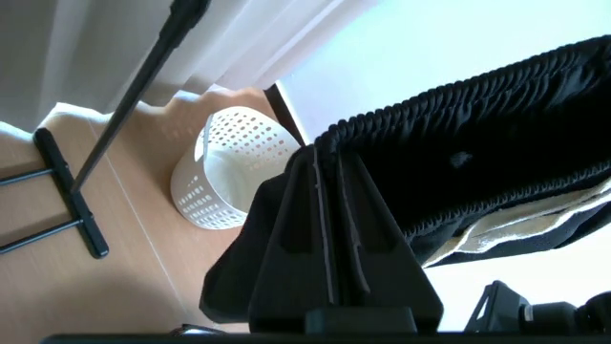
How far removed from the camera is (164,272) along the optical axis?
975 millimetres

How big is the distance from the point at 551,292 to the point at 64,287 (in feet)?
5.031

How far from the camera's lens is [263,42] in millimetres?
1130

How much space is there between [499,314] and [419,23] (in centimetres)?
102.1

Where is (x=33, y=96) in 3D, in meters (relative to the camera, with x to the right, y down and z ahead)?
(-0.640, -0.169, 0.716)

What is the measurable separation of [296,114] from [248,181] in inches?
17.86

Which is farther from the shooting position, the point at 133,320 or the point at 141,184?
the point at 141,184

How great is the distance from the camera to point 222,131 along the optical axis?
112.7cm

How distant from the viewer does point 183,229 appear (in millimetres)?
1065

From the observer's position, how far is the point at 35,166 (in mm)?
836

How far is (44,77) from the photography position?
2.161 ft

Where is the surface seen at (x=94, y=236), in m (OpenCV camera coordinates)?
(-0.597, 0.190, 0.856)

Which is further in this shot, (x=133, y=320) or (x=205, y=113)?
(x=205, y=113)

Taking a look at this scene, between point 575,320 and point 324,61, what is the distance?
1.217 m

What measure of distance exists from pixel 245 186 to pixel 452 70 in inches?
35.68

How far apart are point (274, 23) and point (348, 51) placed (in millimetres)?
405

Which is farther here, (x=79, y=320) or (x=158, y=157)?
(x=158, y=157)

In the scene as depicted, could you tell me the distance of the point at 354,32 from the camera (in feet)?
4.205

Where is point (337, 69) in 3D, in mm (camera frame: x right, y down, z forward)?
(133, -438, 1367)

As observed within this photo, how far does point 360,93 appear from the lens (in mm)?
1338

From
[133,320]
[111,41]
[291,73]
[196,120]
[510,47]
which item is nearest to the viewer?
[111,41]

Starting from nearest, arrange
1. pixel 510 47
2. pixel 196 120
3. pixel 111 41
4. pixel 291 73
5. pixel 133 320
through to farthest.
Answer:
pixel 111 41 → pixel 133 320 → pixel 510 47 → pixel 196 120 → pixel 291 73

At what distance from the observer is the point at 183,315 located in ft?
3.178
